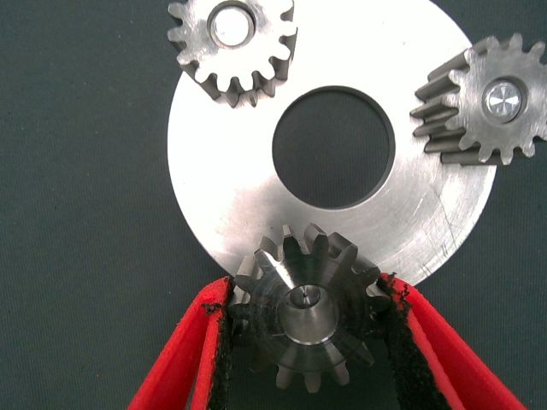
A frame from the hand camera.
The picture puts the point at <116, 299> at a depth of 0.15 m.
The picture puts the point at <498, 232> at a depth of 0.15 m.
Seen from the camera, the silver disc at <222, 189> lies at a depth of 0.14 m.
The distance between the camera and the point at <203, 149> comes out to 0.14 m.
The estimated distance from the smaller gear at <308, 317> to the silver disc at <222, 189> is 0.07 m.
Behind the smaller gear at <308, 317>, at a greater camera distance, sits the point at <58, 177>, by 0.06 m.
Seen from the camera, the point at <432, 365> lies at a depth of 0.06 m.
